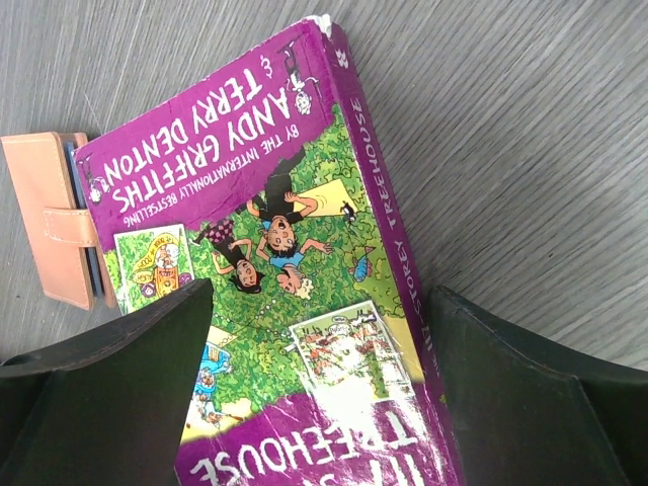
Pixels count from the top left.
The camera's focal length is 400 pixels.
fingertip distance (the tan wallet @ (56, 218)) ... 0.174 metres
